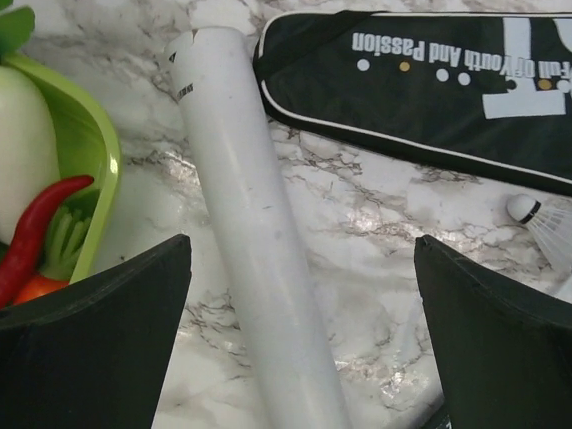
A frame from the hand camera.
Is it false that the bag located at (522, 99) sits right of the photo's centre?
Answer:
no
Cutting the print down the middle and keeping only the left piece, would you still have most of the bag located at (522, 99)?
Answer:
no
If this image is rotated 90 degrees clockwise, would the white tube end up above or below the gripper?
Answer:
above
